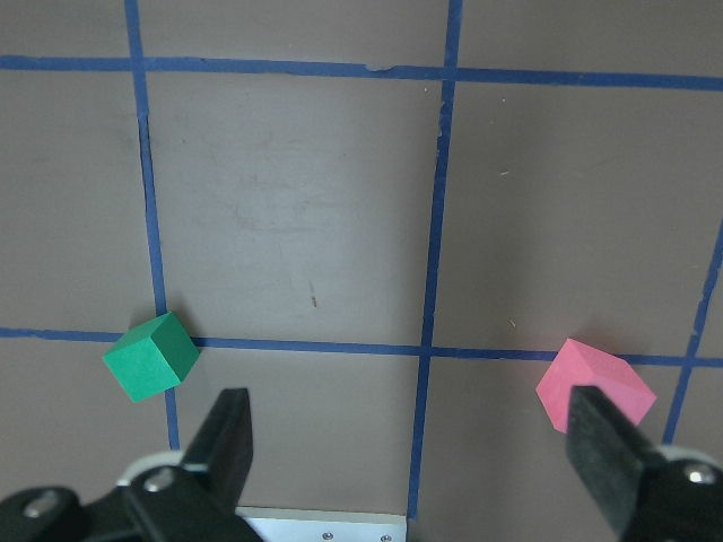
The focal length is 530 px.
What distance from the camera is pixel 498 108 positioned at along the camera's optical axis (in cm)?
41.2

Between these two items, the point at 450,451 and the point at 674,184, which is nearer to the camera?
the point at 674,184

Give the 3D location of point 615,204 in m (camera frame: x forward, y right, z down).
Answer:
(0.434, 0.201, -0.053)

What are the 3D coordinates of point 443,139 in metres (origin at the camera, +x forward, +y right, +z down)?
(0.421, 0.058, -0.103)

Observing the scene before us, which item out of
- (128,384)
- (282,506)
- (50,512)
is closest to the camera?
(50,512)

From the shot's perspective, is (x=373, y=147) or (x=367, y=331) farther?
(x=367, y=331)

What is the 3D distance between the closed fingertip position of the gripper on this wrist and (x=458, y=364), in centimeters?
34.0

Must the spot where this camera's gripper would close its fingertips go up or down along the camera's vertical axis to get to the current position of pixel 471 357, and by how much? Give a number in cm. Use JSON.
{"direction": "down", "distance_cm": 4.2}

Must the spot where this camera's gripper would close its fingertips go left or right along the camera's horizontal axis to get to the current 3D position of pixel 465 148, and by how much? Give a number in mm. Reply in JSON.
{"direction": "right", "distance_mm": 65}

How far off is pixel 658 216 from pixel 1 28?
21.23 inches

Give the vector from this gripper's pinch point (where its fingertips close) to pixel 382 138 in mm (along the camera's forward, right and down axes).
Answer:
(262, -2, -143)

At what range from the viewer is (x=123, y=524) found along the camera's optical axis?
9.2 centimetres

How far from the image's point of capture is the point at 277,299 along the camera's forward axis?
47.1cm

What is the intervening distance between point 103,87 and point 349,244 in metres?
0.230

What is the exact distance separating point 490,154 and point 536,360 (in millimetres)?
195

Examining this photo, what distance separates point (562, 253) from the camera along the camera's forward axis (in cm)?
45.0

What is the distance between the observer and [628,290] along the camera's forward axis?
460 mm

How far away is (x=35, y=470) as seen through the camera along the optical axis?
0.542 m

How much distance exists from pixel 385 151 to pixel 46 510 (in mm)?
368

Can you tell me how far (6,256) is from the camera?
1.521 feet

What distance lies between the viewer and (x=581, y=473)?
13.6 cm

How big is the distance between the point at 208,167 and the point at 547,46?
0.920ft

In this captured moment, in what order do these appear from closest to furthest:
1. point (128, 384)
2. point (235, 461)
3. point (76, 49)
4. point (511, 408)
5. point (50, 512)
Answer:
point (50, 512) → point (235, 461) → point (76, 49) → point (128, 384) → point (511, 408)

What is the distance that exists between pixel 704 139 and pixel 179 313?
463mm

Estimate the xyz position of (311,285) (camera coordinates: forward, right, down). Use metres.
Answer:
(0.466, -0.052, 0.014)

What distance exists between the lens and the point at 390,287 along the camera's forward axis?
465 mm

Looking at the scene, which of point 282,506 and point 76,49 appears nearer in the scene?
point 76,49
